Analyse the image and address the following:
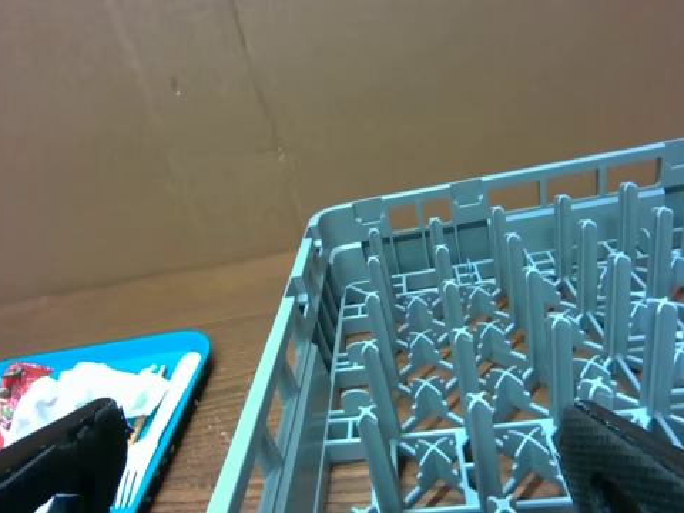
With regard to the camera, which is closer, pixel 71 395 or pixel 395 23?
pixel 71 395

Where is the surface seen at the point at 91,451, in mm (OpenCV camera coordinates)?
(-45, 35, 83)

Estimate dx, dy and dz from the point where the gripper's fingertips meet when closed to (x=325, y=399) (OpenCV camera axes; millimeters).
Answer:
(-12, 71, 245)

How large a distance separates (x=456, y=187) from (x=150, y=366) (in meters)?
0.344

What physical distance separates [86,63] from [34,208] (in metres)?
0.233

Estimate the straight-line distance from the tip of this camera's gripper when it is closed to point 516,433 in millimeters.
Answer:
217

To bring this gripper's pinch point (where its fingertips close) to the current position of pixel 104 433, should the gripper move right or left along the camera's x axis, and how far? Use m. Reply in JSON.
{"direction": "left", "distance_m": 0.045}

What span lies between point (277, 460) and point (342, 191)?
42.2 centimetres

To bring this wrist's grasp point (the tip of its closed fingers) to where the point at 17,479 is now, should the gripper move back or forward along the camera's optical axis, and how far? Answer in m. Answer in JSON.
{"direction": "back", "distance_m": 0.030}

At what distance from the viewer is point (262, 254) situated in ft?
2.169

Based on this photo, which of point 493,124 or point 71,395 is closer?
point 71,395

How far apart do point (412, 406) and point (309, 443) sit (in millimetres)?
87

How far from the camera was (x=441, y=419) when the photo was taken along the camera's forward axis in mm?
323

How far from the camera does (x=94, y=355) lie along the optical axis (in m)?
0.494

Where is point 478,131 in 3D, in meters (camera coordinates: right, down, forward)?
(0.166, -0.152, 0.560)

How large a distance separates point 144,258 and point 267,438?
0.534 metres

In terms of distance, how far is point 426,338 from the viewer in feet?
1.222

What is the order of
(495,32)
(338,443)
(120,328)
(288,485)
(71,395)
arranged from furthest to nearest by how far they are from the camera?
(120,328)
(495,32)
(71,395)
(338,443)
(288,485)

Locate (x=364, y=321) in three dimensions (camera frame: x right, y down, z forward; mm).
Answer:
(21, 60, 428)

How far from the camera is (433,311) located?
41.9 cm

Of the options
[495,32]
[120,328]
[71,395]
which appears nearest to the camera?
[71,395]

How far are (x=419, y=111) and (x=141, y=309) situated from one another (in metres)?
0.431

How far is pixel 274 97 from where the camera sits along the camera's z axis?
1.840 ft

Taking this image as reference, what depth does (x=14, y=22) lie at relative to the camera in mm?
547

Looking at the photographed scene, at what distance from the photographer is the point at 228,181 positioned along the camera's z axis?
615mm

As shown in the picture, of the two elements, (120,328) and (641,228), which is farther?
(120,328)

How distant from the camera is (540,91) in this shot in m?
0.534
